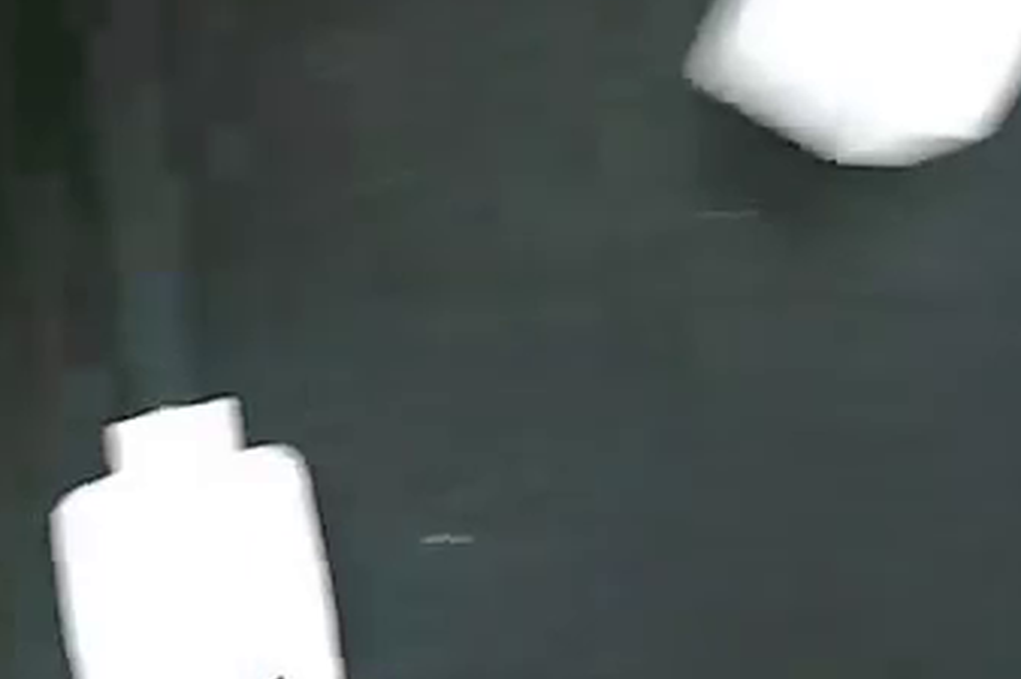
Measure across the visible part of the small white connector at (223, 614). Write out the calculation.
Physical size ≈ 3.9 cm
Edges: (63, 641), (334, 596)
Size in the image = √((334 - 63)² + (641 - 596)²) = 275 px
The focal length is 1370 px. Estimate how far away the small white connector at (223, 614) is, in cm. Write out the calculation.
Depth = focal length × physical size / size in the image = 1370 × 3.9 / 275 = 19.4 cm
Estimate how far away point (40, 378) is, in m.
0.188
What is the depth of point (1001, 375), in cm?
21.8
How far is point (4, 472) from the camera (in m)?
0.189
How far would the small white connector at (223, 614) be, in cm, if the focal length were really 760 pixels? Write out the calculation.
Depth = focal length × physical size / size in the image = 760 × 3.9 / 275 = 10.8 cm
